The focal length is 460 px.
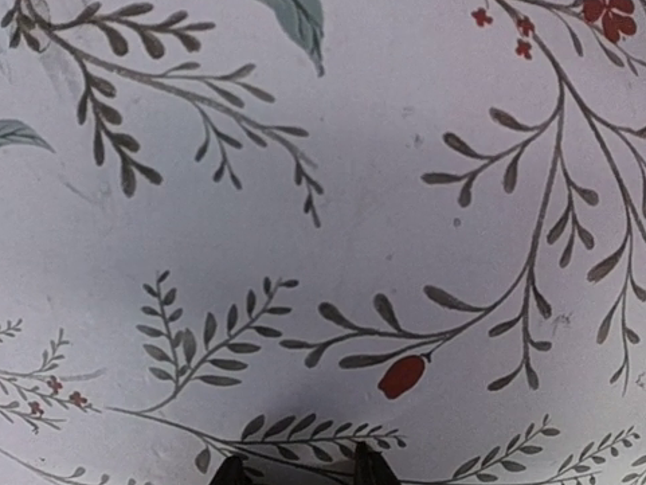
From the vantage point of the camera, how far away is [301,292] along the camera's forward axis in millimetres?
87

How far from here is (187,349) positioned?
8.8 centimetres

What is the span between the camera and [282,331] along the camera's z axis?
88mm

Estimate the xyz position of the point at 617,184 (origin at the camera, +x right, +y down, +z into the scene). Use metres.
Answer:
(0.066, -0.013, 0.087)

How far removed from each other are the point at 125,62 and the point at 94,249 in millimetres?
37

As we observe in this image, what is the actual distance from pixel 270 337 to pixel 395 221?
33 millimetres

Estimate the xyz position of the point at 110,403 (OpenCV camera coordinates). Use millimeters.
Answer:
(-46, 36, 89)

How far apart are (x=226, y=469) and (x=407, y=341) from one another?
45 millimetres

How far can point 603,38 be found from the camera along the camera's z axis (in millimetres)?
82

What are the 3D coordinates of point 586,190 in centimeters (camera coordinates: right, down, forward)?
(5.7, -1.1, 8.7)

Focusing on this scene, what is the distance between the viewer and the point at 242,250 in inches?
3.35

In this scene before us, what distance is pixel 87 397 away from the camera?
8.8cm

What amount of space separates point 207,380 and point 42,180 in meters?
0.053

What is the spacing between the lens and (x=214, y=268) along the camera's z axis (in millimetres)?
85

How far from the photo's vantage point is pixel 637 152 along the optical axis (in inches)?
3.41

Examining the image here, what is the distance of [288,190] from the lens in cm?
8.4
